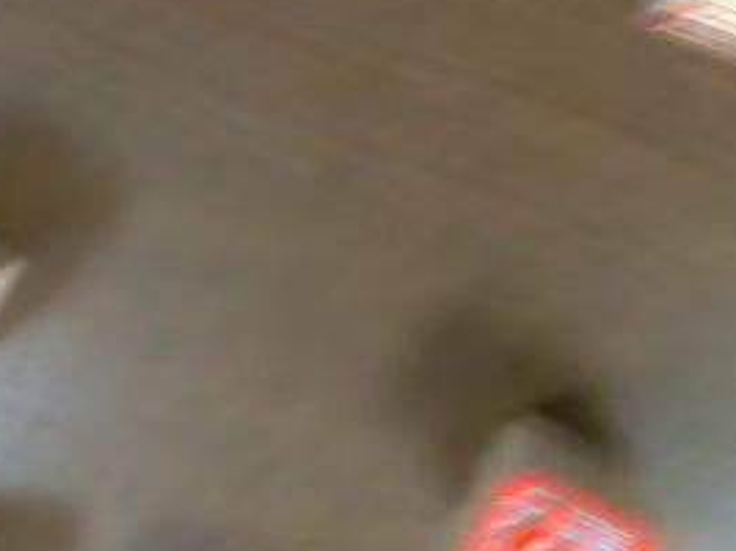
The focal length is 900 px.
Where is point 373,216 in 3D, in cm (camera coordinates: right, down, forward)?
(0.2, -1.2, 18.7)

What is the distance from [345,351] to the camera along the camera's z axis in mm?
194

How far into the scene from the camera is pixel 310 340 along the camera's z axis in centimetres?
19.5

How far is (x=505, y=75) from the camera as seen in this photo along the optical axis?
177 millimetres

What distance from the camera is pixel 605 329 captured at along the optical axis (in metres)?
0.184

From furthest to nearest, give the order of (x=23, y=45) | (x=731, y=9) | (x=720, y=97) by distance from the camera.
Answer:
(x=23, y=45) → (x=720, y=97) → (x=731, y=9)

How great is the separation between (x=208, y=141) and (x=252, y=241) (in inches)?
0.86

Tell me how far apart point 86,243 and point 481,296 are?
0.084 m

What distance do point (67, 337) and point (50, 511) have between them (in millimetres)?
42

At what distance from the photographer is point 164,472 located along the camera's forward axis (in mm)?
207

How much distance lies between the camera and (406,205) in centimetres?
18.6

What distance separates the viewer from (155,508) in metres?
0.209

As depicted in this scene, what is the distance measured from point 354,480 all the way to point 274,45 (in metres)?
0.094

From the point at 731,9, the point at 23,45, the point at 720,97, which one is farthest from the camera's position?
the point at 23,45

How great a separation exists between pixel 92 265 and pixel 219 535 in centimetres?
6.6

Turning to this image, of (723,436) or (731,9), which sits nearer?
(731,9)

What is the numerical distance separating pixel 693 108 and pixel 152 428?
134 millimetres

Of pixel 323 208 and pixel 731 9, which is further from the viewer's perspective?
pixel 323 208

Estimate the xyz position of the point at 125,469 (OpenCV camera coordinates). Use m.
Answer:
(-0.054, 0.044, 0.208)

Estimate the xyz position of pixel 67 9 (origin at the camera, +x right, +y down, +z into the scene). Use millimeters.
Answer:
(-58, -52, 190)

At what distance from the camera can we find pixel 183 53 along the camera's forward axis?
0.615 ft

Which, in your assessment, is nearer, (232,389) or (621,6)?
(621,6)

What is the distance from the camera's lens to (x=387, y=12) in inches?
7.05
